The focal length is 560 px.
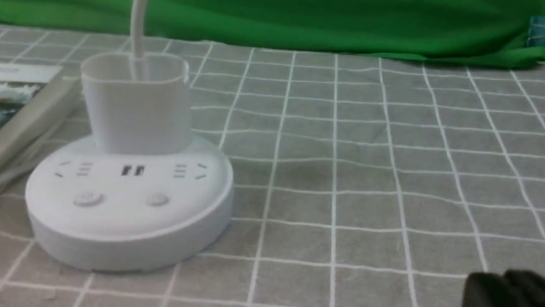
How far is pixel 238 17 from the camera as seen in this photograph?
2.109 ft

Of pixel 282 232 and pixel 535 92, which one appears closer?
pixel 282 232

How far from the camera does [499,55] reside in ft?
2.011

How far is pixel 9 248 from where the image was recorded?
35.8cm

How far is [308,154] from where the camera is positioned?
1.513ft

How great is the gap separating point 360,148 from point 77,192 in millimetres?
227

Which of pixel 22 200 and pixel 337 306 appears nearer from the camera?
pixel 337 306

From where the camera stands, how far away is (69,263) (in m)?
0.345

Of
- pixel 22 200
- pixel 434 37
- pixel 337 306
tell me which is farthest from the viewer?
pixel 434 37

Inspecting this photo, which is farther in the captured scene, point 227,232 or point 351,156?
point 351,156

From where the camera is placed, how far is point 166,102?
0.384 metres

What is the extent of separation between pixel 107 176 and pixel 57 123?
128mm

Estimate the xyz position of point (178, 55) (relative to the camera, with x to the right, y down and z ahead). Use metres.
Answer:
(-0.103, -0.107, 0.622)

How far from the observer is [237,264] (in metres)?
0.352

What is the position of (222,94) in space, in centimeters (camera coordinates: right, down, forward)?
(-4.8, -5.7, 54.7)

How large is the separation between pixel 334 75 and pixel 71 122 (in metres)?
0.262

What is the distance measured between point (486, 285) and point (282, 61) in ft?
1.738

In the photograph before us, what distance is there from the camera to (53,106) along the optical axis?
46.1cm

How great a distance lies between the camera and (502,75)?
0.604 metres

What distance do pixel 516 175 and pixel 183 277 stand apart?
274 millimetres

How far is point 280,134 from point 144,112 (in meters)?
0.139

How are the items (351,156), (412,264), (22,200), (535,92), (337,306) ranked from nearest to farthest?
(337,306) < (412,264) < (22,200) < (351,156) < (535,92)

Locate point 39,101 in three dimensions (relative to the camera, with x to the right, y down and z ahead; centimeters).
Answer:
(-18.2, -4.0, 45.2)
